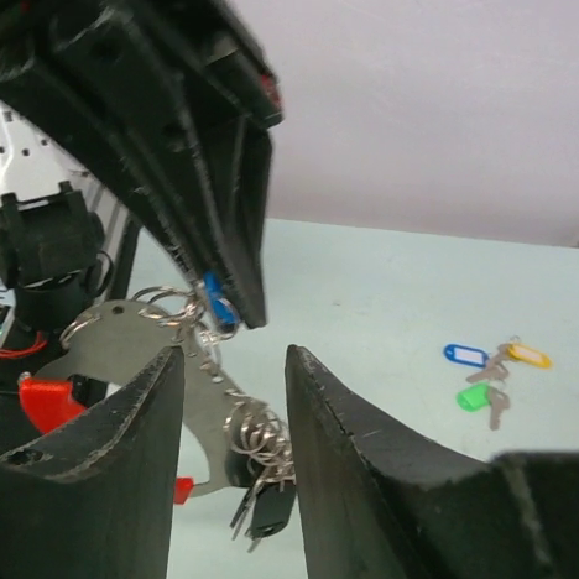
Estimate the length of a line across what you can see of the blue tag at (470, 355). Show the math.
Actual size ≈ 4.9 cm
Edges: (443, 351), (487, 359)
Size in the image = √((487 − 443)² + (359 − 351)²) = 45 px
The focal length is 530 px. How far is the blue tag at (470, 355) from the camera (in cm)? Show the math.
Depth = focal length × actual size / size in the image = 530 × 4.9 / 45 = 57.7 cm
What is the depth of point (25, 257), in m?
0.43
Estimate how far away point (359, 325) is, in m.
0.60
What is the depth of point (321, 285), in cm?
64.5
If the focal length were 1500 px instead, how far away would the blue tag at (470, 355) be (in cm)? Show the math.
Depth = focal length × actual size / size in the image = 1500 × 4.9 / 45 = 163.3 cm
